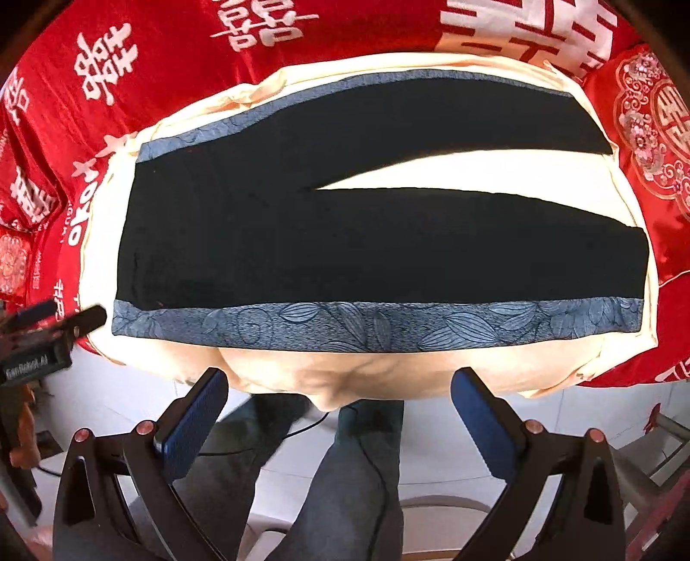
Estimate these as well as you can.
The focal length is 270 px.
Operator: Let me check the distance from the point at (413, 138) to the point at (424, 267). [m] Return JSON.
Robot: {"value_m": 0.140}
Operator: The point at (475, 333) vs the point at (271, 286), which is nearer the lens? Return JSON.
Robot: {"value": "point at (475, 333)"}
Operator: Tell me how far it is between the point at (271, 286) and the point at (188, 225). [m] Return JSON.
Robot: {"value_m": 0.156}
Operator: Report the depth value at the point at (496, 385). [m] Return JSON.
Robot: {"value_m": 0.233}
